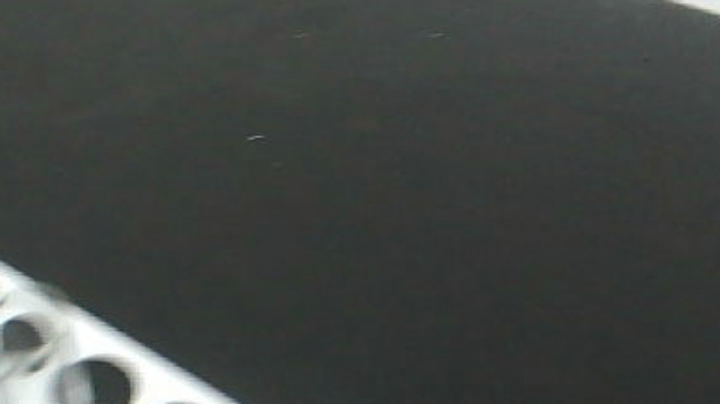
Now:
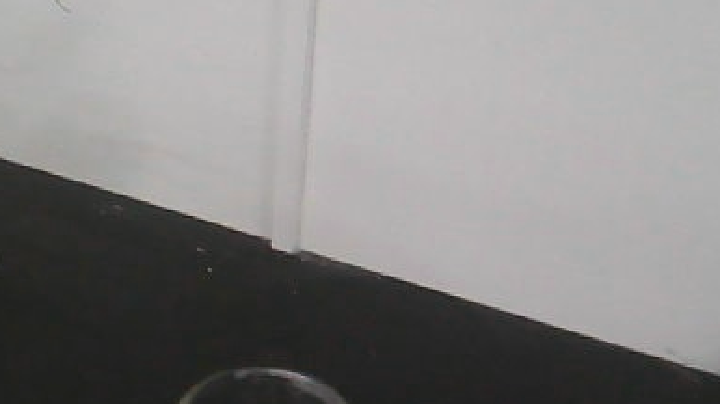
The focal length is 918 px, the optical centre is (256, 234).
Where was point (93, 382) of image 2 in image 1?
[64, 67]
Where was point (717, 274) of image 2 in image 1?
out of view
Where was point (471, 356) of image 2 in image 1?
[564, 40]
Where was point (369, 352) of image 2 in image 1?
[428, 34]
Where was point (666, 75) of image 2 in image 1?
out of view
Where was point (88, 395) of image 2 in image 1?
[57, 83]
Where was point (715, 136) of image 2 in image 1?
out of view
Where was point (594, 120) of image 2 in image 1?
out of view
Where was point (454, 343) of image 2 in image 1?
[541, 23]
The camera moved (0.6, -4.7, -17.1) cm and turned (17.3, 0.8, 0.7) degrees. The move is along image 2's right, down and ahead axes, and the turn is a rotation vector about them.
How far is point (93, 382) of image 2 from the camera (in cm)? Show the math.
In image 1: (64, 67)
Lens distortion: small
Without the rotation = (64, 67) rotated by (-17.3, -0.8, -0.7) degrees = (52, 349)
Parallax in x = 52 - 93 = -41 px
Pixels from centre = 52 - 256 = -204 px
Depth = (focal length * move right - pixels from centre * move ahead) / parallax = (918 * 0.6 - (-204) * (-17.1)) / (-41) = (550.8 - 3488.4) / (-41) = -2937.6 / (-41) = 71.6 cm
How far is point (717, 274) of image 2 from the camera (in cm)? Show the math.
In image 1: out of view, so can't triangulate
Depth ≈ 72.1 cm
